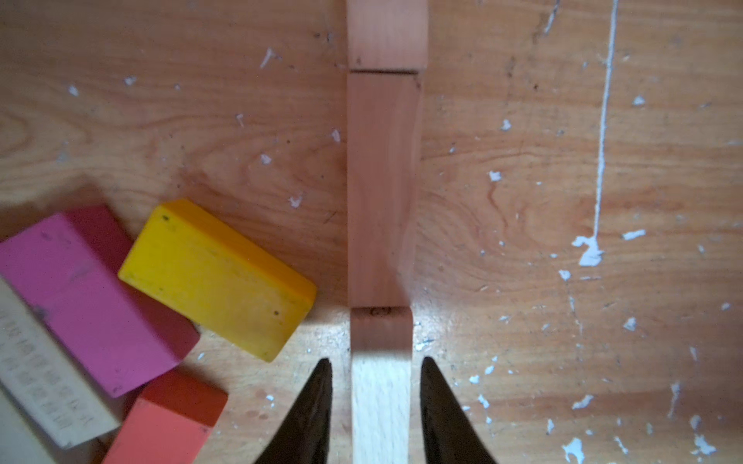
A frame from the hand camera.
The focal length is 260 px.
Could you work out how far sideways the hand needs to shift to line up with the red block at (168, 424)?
left 80 mm
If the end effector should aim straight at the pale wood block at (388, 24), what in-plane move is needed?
right 4 mm; up 103 mm
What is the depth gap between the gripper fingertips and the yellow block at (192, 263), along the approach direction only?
~11 mm
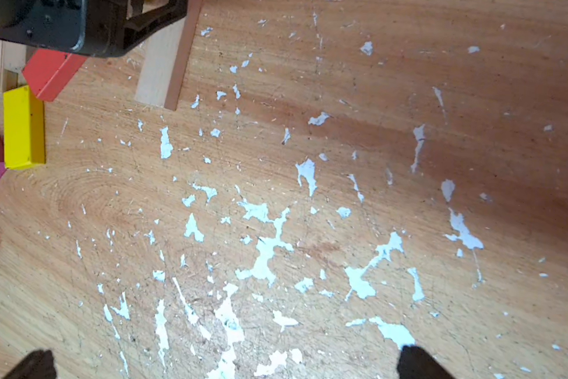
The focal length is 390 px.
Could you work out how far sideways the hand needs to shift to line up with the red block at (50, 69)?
left 135 mm
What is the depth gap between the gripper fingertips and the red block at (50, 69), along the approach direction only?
~223 mm
